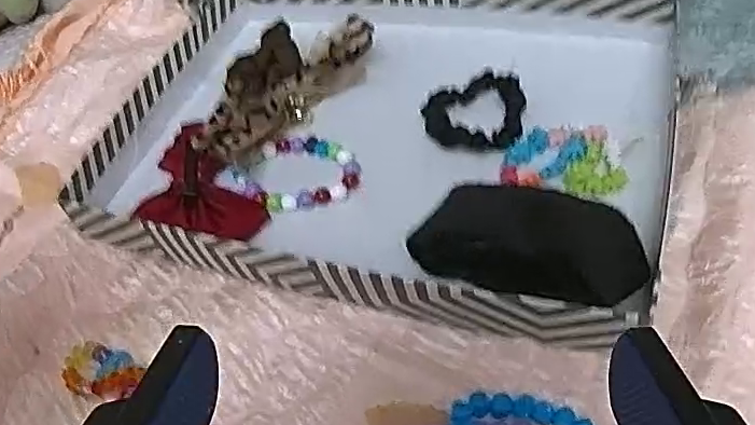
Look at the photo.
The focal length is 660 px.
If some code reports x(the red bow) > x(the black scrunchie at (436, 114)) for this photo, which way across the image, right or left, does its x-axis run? Left
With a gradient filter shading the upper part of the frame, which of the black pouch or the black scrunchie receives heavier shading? The black scrunchie
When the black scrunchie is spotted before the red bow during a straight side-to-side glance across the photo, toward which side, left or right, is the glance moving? Left
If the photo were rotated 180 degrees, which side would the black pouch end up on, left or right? Left
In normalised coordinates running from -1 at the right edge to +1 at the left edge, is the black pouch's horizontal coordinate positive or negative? Negative
